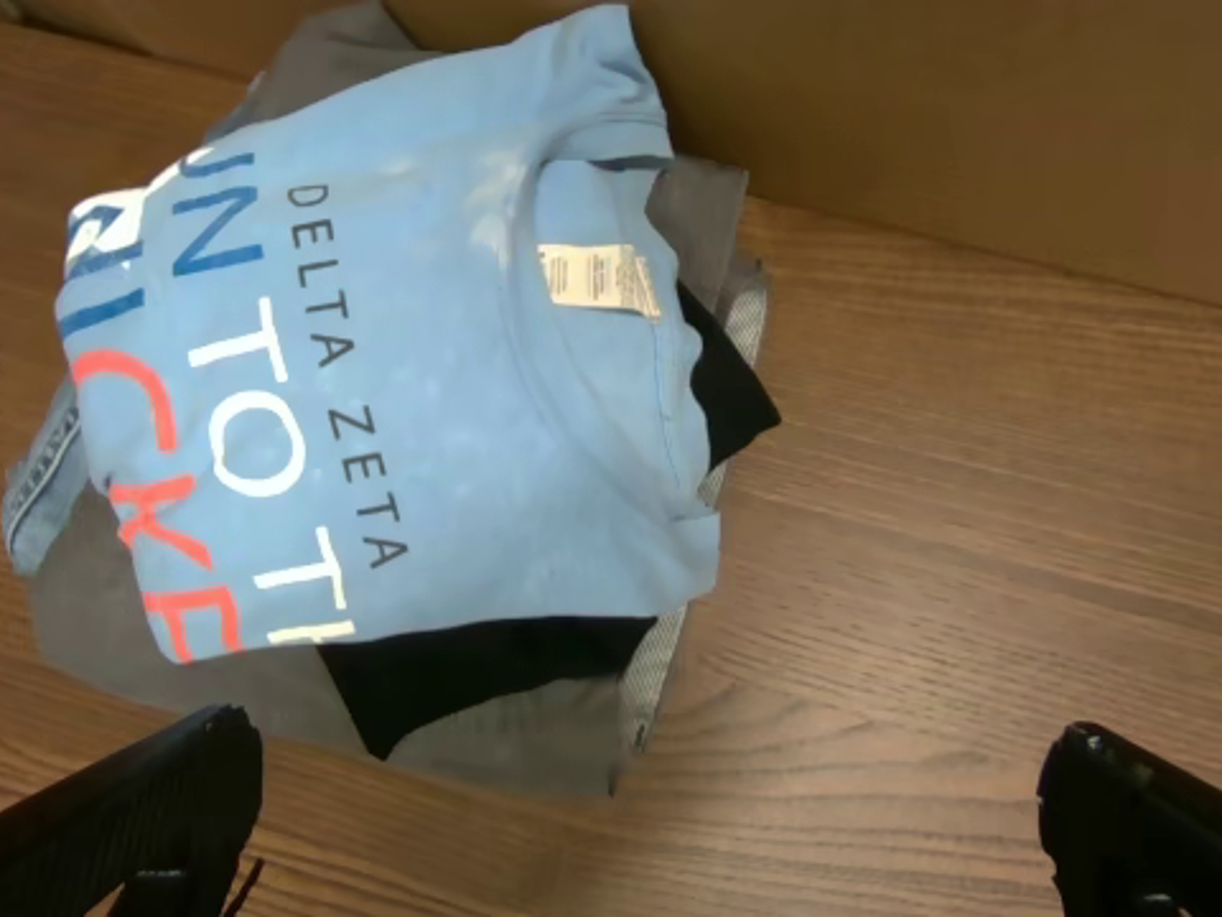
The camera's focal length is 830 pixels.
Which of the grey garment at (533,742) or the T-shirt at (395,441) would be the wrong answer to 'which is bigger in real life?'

the grey garment

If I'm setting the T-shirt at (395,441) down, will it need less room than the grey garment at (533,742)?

no

